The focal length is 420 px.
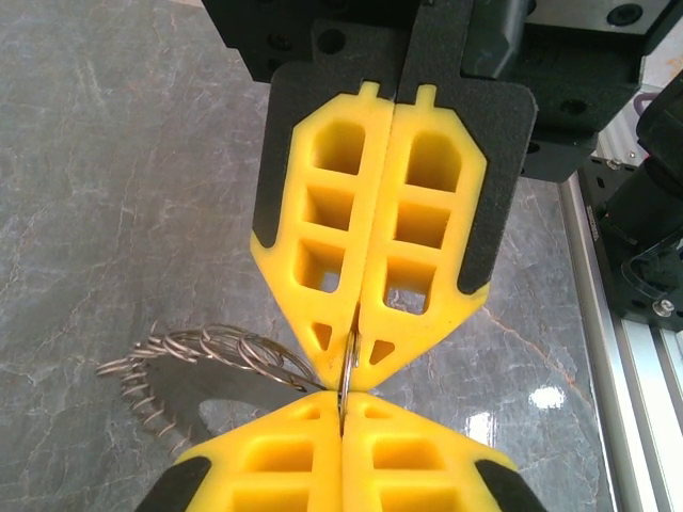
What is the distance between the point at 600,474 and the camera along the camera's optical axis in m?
0.249

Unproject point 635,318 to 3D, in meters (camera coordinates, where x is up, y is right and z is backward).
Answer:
(-0.047, 0.230, -0.320)

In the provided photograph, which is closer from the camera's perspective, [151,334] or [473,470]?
[473,470]

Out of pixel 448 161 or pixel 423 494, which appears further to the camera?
pixel 448 161

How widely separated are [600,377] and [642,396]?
2.8 cm

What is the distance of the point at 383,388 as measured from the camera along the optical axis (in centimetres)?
26.4

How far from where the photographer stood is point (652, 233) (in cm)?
34.1

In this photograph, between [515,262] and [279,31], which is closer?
[279,31]

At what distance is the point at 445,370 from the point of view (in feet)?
0.909

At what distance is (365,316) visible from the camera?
8.7cm

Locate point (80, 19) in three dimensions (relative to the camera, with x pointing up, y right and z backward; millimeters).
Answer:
(283, -305, -496)

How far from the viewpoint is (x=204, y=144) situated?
15.19 inches

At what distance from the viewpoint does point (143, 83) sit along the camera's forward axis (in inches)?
17.00

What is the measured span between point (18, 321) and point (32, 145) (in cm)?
17.8

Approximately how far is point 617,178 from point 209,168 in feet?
1.315

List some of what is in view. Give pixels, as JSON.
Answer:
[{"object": "keyring", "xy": [215, 347]}]

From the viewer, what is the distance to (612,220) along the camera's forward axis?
1.200 feet

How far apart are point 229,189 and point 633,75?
0.304 metres
